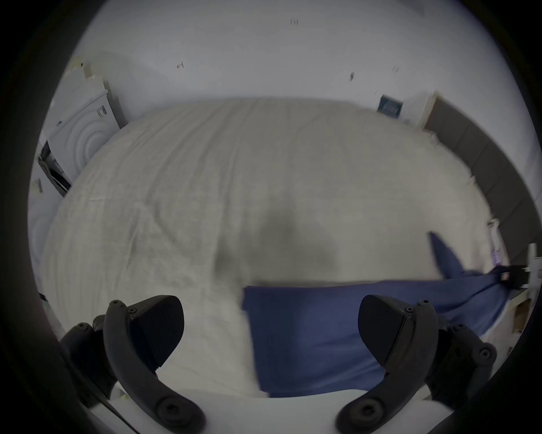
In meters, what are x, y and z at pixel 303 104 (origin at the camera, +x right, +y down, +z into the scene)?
(0.142, -0.510, 0.598)

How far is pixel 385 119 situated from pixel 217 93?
37.29 inches

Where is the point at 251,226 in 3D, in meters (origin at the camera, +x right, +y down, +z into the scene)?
(-0.031, 0.014, 0.240)

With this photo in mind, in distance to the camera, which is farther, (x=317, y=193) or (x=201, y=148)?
(x=201, y=148)

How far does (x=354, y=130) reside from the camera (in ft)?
1.470

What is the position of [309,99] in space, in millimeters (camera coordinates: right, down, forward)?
(197, -619, 681)

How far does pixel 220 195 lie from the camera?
27.4 centimetres

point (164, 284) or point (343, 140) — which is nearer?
point (164, 284)

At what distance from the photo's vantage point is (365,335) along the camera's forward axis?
0.214 ft

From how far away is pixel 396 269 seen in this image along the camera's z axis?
19.8 centimetres

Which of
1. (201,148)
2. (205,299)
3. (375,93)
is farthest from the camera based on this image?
(375,93)

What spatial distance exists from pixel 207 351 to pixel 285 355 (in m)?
0.096

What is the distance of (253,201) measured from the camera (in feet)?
0.871

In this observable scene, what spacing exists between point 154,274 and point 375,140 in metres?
0.671

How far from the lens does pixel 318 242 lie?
227mm

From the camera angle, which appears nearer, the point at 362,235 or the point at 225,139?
the point at 362,235

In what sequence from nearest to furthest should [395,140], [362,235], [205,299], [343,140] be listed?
[205,299] → [362,235] → [343,140] → [395,140]

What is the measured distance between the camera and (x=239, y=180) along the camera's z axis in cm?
29.3

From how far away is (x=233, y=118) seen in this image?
47.7 cm

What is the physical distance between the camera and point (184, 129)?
450 mm

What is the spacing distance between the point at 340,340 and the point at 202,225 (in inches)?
10.14

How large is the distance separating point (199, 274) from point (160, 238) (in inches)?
3.95

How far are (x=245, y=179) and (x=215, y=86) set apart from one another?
0.843m
